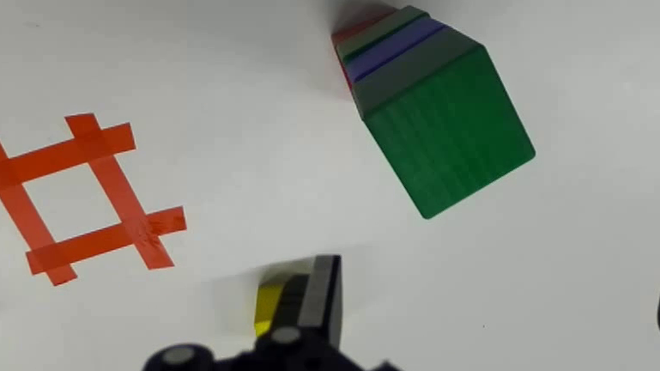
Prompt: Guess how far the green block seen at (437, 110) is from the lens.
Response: 208 millimetres.

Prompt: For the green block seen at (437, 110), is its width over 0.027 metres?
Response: Yes.

